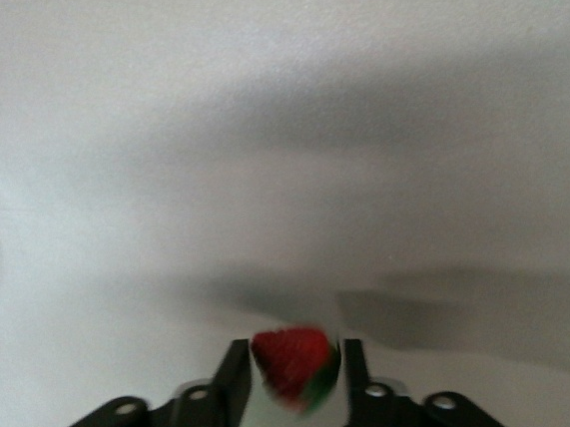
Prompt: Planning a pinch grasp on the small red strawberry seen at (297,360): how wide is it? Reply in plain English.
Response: Close to 31 millimetres.

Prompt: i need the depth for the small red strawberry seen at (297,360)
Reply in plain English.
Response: About 145 millimetres.

